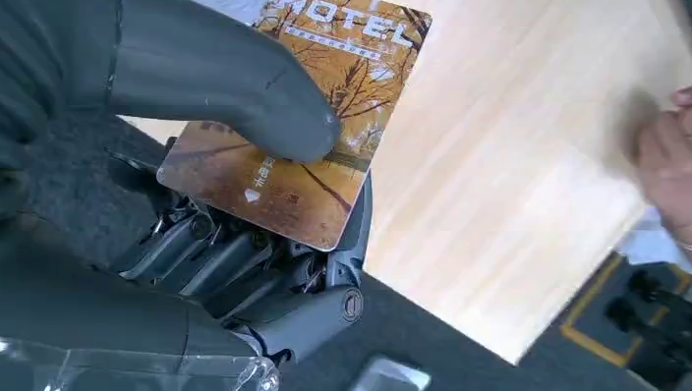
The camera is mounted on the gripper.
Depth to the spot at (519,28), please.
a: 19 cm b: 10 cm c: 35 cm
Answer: c
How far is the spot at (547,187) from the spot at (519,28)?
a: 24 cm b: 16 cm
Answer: b
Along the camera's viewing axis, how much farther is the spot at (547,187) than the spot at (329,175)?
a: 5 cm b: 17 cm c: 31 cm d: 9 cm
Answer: c
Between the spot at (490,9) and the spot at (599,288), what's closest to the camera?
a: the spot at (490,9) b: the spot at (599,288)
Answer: a
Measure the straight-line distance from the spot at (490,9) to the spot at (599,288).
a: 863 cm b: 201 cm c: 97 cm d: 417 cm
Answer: b
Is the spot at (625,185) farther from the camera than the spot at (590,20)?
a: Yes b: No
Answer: a
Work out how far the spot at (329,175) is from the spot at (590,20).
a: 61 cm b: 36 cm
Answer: b
